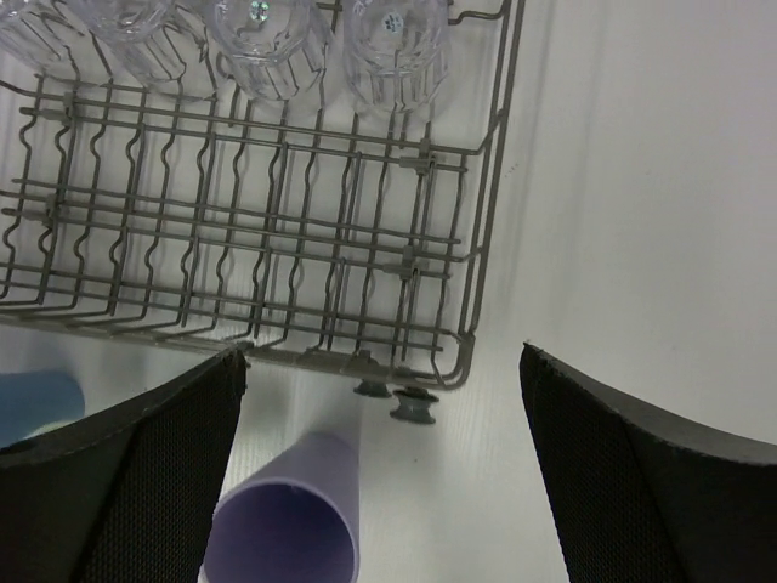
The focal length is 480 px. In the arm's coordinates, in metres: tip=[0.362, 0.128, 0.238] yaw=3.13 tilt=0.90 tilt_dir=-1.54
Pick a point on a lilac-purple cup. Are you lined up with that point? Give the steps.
Lilac-purple cup: pixel (287, 525)
Spot straight below the gripper: (396, 330)
Gap right in the image: about -0.078 m
Gap up in the image: about -0.136 m
Image right, in the arm's axes = (cos(yaw), sin(yaw)) = (cos(3.13), sin(3.13)) = (-1.000, 0.012)
Image up, in the arm's axes = (-sin(yaw), cos(yaw)) = (-0.012, -1.000)
Move = gap right * image right + gap up * image up = -0.078 * (-1.000, 0.012) + (-0.136) * (-0.012, -1.000) = (0.080, 0.135) m
Goal = tip + move = (0.362, 0.128) + (0.080, 0.135) = (0.442, 0.263) m
Distance to move = sqrt(0.080^2 + 0.135^2) = 0.157 m
Lined up (within 0.02 m)? 0.157 >= 0.02, so no
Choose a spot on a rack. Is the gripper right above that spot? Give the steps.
Rack: pixel (322, 242)
Spot straight below the gripper: (396, 330)
Gap right in the image: about -0.058 m
Gap up in the image: about 0.070 m
Image right, in the arm's axes = (cos(yaw), sin(yaw)) = (cos(3.13), sin(3.13)) = (-1.000, 0.012)
Image up, in the arm's axes = (-sin(yaw), cos(yaw)) = (-0.012, -1.000)
Move = gap right * image right + gap up * image up = -0.058 * (-1.000, 0.012) + 0.070 * (-0.012, -1.000) = (0.057, -0.071) m
Goal = tip + move = (0.362, 0.128) + (0.057, -0.071) = (0.419, 0.057) m
Distance to move = sqrt(0.057^2 + (-0.071)^2) = 0.091 m
Lined up (within 0.02 m)? 0.091 >= 0.02, so no
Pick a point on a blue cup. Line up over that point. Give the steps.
Blue cup: pixel (44, 400)
Spot straight below the gripper: (396, 330)
Gap right in the image: about -0.256 m
Gap up in the image: about -0.048 m
Image right, in the arm's axes = (cos(yaw), sin(yaw)) = (cos(3.13), sin(3.13)) = (-1.000, 0.012)
Image up, in the arm's axes = (-sin(yaw), cos(yaw)) = (-0.012, -1.000)
Move = gap right * image right + gap up * image up = -0.256 * (-1.000, 0.012) + (-0.048) * (-0.012, -1.000) = (0.257, 0.045) m
Goal = tip + move = (0.362, 0.128) + (0.257, 0.045) = (0.619, 0.173) m
Distance to move = sqrt(0.257^2 + 0.045^2) = 0.261 m
Lined up before moving (within 0.02 m)? 0.261 >= 0.02, so no
